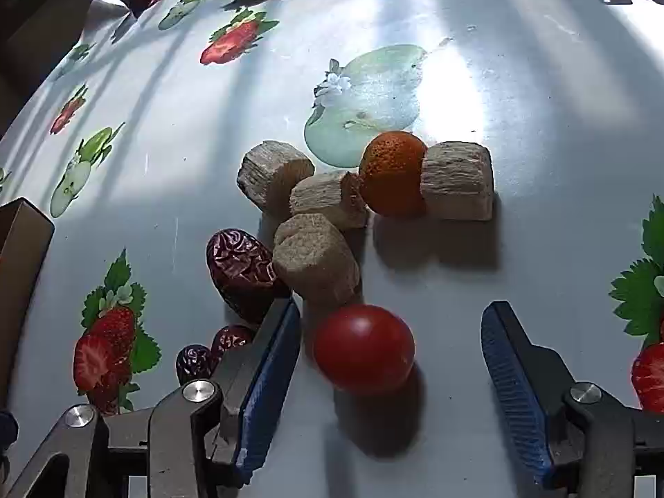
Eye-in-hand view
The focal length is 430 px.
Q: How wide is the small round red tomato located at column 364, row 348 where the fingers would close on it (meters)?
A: around 0.032 m
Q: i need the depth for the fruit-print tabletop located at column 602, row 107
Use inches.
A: around 6.7 in
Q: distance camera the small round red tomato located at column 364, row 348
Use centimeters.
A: around 11.7 cm
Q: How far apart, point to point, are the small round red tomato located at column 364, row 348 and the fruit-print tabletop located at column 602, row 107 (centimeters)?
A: around 14.3 cm
